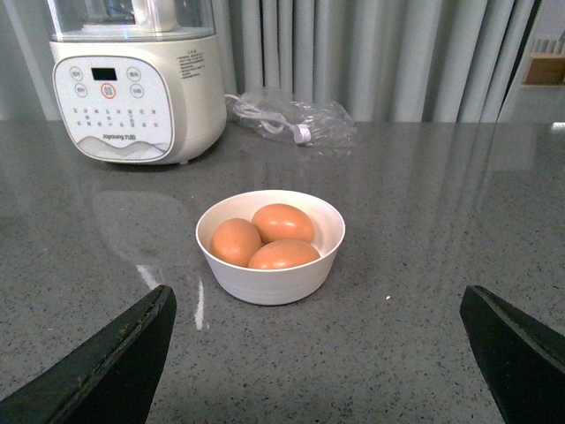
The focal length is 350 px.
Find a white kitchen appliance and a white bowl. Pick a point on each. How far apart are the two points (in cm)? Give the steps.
White kitchen appliance: at (138, 74), depth ≈ 39.8 cm
White bowl: at (253, 286), depth ≈ 24.3 cm
Offset across the image ≈ 25.6 cm
Depth offset = 39.8 - 24.3 = 15.5 cm
Straight-line distance = √(offset across the image² + depth offset²) = √(25.6² + 15.5²) = 29.9 cm
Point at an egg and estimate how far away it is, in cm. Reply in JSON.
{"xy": [236, 238], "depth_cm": 27.1}
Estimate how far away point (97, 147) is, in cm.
45.2
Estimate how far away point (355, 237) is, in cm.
34.3
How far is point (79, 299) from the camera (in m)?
0.273
